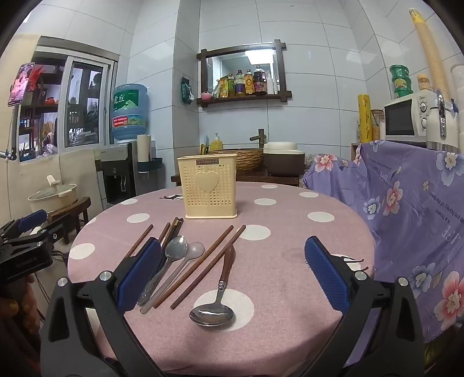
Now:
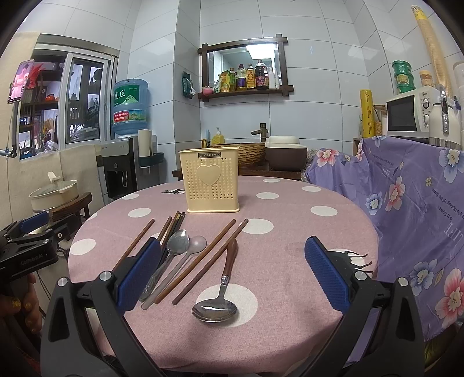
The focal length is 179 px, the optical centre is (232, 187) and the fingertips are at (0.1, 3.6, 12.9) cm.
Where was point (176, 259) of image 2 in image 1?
[174, 264]
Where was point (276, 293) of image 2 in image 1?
[272, 298]
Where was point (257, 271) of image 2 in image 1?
[253, 277]
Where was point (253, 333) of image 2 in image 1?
[249, 336]
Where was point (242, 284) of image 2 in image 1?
[239, 289]
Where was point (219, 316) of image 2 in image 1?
[217, 321]
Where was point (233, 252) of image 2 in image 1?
[231, 258]
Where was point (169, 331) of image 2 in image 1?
[167, 335]
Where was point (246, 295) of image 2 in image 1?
[243, 300]
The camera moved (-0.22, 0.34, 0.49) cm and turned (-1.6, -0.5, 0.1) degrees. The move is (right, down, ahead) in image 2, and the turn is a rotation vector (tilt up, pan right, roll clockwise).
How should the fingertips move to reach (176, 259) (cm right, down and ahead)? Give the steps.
In image 1: (174, 264)
Lens distortion: too large to triangulate
Depth: about 25.8 cm
Right of the camera: about -8.9 cm
Down from the camera: about 11.4 cm
Offset = (right, down, depth) - fingertips = (-8.9, 11.4, 25.8) - (0.1, 3.6, 12.9) = (-9.0, 7.8, 12.9) cm
Between the fingers? no
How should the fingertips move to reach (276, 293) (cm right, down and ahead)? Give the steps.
In image 1: (272, 298)
Lens distortion: too large to triangulate
Depth: about 18.4 cm
Right of the camera: about 5.4 cm
Down from the camera: about 12.9 cm
Offset = (right, down, depth) - fingertips = (5.4, 12.9, 18.4) - (0.1, 3.6, 12.9) = (5.3, 9.3, 5.5) cm
Between the fingers? no
